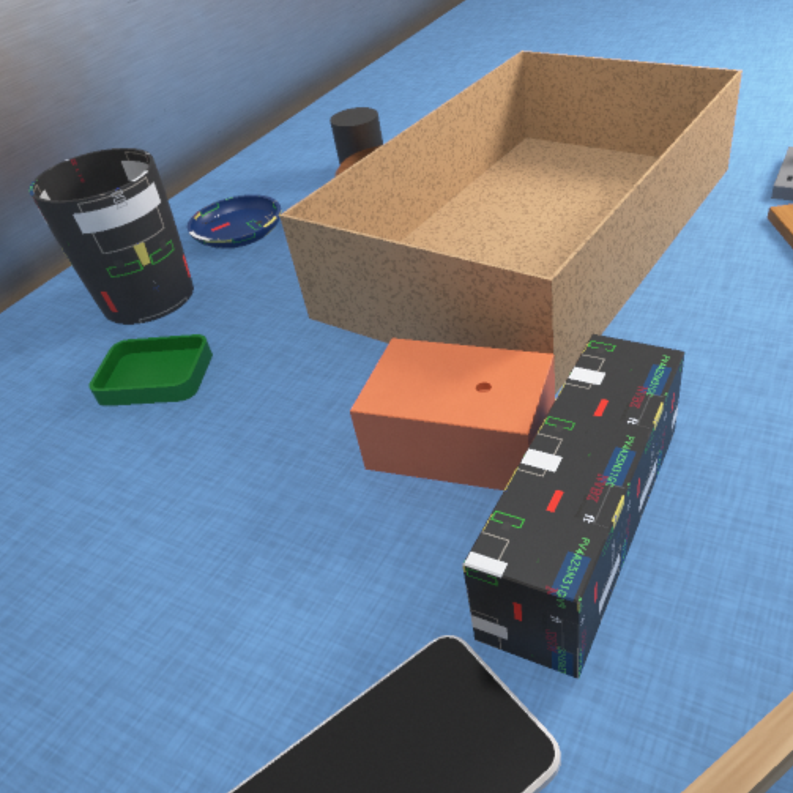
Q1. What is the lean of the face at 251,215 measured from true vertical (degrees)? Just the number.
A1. 88

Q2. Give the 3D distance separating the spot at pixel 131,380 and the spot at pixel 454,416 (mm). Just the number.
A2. 244

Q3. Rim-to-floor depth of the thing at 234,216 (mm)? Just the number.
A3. 9

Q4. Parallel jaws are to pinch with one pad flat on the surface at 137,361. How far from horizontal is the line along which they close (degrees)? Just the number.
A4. 89

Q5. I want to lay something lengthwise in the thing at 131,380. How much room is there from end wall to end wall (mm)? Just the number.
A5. 62

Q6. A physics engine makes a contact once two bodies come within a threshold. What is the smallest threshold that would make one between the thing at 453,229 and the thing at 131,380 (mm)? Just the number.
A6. 70

